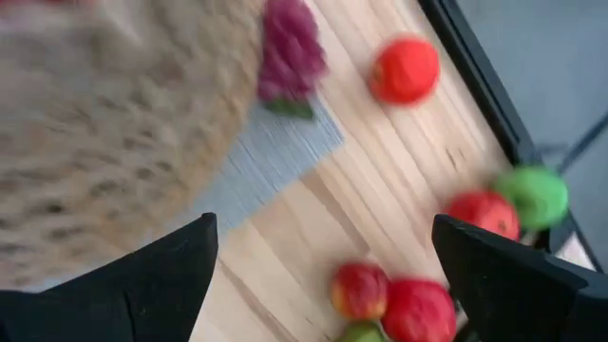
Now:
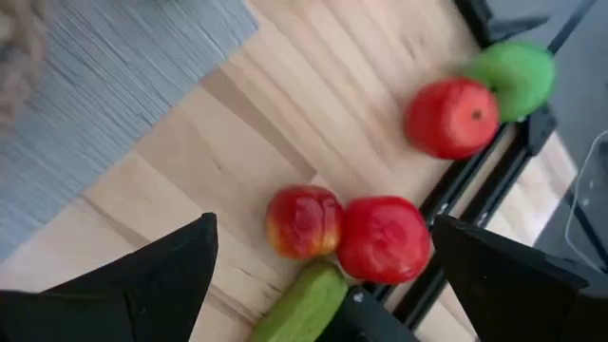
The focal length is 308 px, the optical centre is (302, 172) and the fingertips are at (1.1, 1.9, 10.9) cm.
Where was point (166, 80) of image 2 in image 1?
[278, 174]
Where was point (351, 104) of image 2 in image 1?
[403, 199]
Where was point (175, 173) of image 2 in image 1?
[272, 240]
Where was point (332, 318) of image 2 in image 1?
out of view
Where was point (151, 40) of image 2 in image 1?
[273, 148]
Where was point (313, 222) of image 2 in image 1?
[369, 291]
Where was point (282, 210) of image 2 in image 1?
[347, 279]
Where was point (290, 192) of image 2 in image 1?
[353, 266]
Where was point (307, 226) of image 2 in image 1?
[364, 293]
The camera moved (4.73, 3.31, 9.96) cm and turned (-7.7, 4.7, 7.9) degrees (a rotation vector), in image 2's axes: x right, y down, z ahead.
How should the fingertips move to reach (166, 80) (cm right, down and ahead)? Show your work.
Same point in image 1: (278, 174)
Lens distortion: small
With the camera's turn undone = (278, 174) rotated by (7.7, -4.7, -7.9) degrees = (250, 137)
Shift in x = 250 - 166 = 84 px
Pixels from centre = 250 - 302 = -52 px
Depth = (focal length * move right - pixels from centre * move ahead) / shift = (308 * 4.73 - (-52) * 9.96) / 84 = (1456.84 - (-517.92)) / 84 = 1974.76 / 84 = 23.5 cm
Right of the camera = (x - centre x) * depth / focal length = (166 - 302) * 23.5 / 308 = -10.4 cm
Down from the camera = (y - centre y) * depth / focal length = (80 - 172) * 23.5 / 308 = -7.0 cm
Offset = (right, down, depth) - fingertips = (-10.4, -7.0, 23.5) - (1.1, 1.9, 10.9) = (-11.5, -8.9, 12.6) cm
Is that point where the fingertips would close? no
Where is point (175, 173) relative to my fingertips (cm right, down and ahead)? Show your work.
Same point in image 1: (272, 240)
Lens distortion: small
With the camera's turn undone = (272, 240) rotated by (7.7, -4.7, -7.9) degrees = (254, 203)
Shift in x = 254 - 175 = 79 px
Pixels from centre = 254 - 302 = -48 px
Depth = (focal length * move right - pixels from centre * move ahead) / shift = (308 * 4.73 - (-48) * 9.96) / 79 = (1456.84 - (-478.08)) / 79 = 1934.92 / 79 = 24.5 cm
Right of the camera = (x - centre x) * depth / focal length = (175 - 302) * 24.5 / 308 = -10.1 cm
Down from the camera = (y - centre y) * depth / focal length = (173 - 172) * 24.5 / 308 = 0.1 cm
Offset = (right, down, depth) - fingertips = (-10.1, 0.1, 24.5) - (1.1, 1.9, 10.9) = (-11.2, -1.8, 13.6) cm
Is that point where the fingertips would close? no
